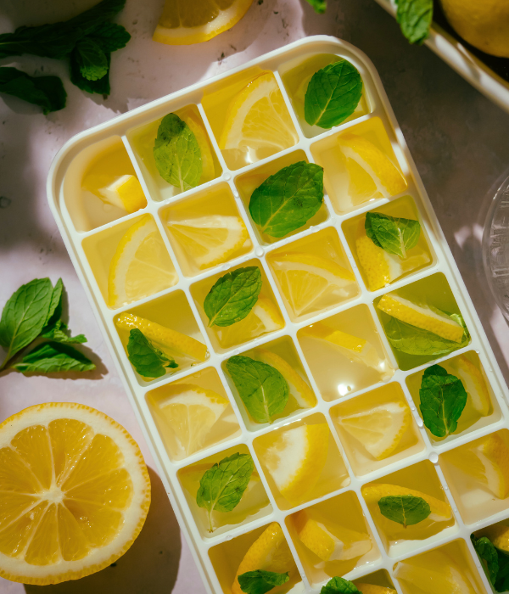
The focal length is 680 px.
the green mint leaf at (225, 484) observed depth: 24.9cm
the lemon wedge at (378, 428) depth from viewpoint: 25.6cm
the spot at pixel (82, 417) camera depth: 26.1cm
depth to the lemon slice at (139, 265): 25.7cm
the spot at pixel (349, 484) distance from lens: 25.5cm
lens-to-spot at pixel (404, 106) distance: 27.1cm
